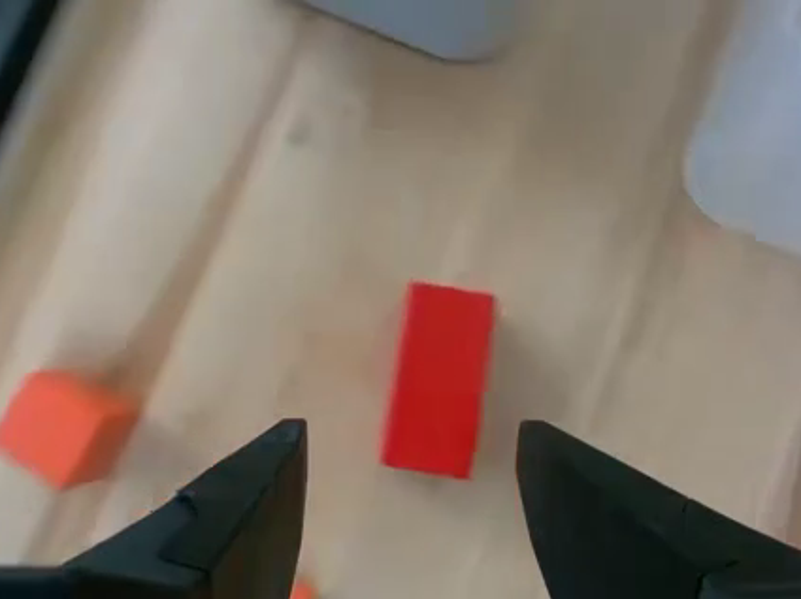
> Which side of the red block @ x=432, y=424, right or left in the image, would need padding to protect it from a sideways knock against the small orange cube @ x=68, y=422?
left
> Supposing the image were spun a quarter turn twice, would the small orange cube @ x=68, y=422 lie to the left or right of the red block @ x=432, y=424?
right
